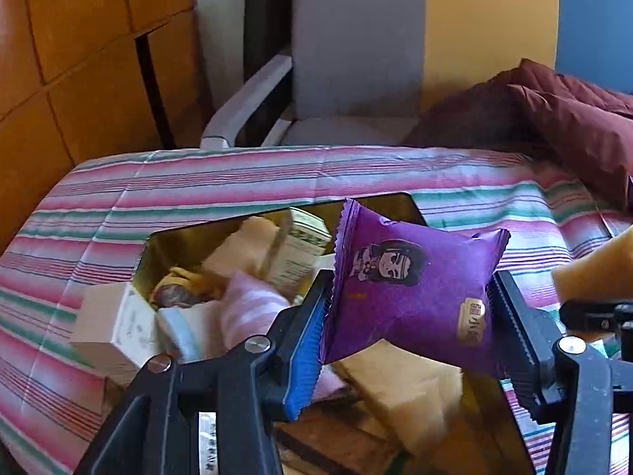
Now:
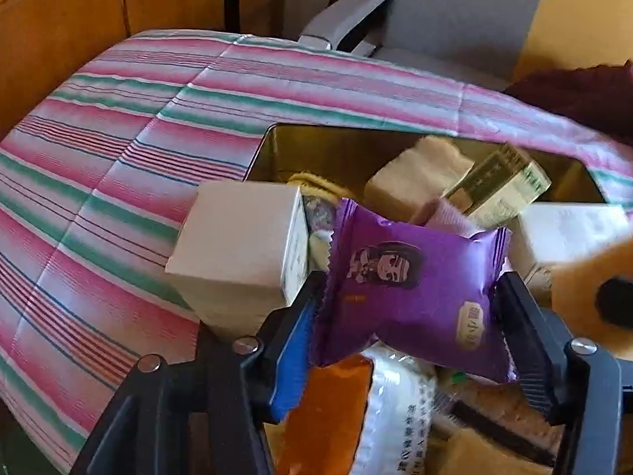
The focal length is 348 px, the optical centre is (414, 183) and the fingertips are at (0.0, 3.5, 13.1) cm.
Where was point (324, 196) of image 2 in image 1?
[180, 282]
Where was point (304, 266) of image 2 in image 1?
[151, 333]
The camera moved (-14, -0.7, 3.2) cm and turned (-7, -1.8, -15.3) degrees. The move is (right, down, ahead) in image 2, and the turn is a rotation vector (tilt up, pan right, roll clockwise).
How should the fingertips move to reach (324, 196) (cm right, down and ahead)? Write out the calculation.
Match in image 1: (180, 282)
Lens distortion: too large to triangulate
Estimated depth ≈ 20.5 cm
Right of the camera ≈ -5.5 cm
Down from the camera ≈ 0.8 cm
From the fingertips = (right, down, depth) - fingertips = (-5.5, 0.8, 20.5) - (0.0, 3.5, 13.1) = (-5.5, -2.7, 7.4) cm
Between the fingers? no
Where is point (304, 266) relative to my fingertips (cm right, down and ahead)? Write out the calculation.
Match in image 1: (151, 333)
Lens distortion: too large to triangulate
Estimated depth ≈ 14.6 cm
Right of the camera ≈ -4.9 cm
Down from the camera ≈ 3.7 cm
From the fingertips = (right, down, depth) - fingertips = (-4.9, 3.7, 14.6) - (0.0, 3.5, 13.1) = (-4.9, 0.2, 1.5) cm
Between the fingers? maybe
